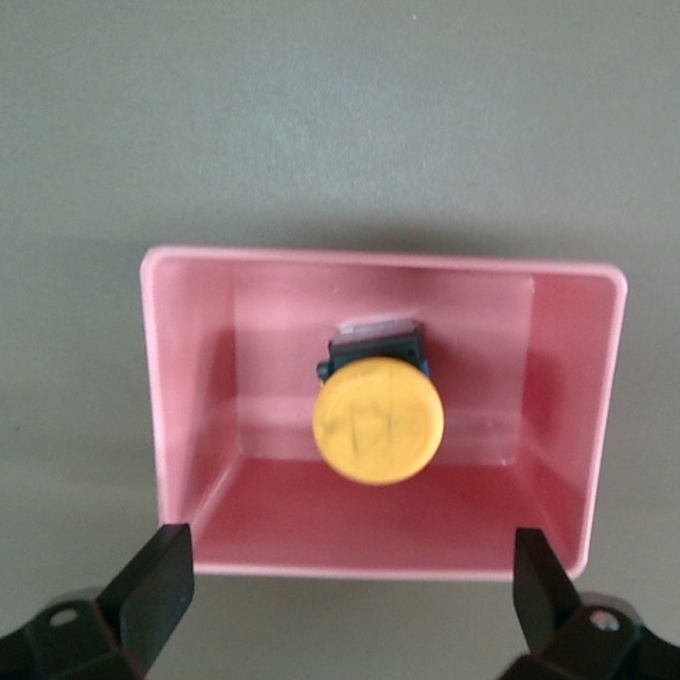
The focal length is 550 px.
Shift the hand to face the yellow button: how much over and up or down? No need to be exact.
In its own frame, the gripper should go toward the yellow button by 6 mm to the right and 39 mm up.
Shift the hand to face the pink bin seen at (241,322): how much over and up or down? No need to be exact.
In its own frame, the gripper should go toward the pink bin by 52 mm to the left and 60 mm up.
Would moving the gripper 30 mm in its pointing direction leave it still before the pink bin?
yep
